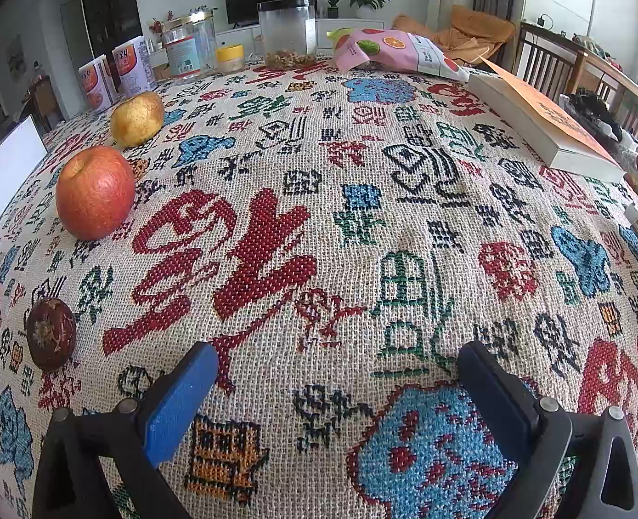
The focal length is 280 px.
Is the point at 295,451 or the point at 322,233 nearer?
the point at 295,451

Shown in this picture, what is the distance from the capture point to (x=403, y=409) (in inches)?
3.68

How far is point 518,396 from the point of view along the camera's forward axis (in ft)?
0.20

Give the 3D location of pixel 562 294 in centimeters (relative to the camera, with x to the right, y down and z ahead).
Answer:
(13.5, 2.0, 11.4)

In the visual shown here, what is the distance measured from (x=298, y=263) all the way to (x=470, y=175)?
130 mm

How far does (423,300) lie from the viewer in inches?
4.78

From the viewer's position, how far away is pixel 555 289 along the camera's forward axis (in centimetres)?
11.6

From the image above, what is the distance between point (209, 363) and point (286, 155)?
0.450 ft

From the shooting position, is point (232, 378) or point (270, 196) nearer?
point (232, 378)

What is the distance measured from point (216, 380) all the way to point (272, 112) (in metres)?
0.24

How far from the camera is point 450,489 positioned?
71mm

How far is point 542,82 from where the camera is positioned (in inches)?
44.85

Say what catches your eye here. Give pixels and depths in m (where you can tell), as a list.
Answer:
- book (544, 126): 0.185 m
- apple (94, 192)
- snack bag (392, 51): 0.295 m
- dark fruit (51, 333)
- pear (138, 119): 0.218 m

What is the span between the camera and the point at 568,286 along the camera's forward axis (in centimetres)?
11.6

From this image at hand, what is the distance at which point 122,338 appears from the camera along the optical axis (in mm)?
118

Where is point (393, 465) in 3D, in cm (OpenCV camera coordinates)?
(2.6, 7.5, 8.0)

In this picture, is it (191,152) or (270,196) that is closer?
(270,196)

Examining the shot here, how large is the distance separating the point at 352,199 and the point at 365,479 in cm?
14.5
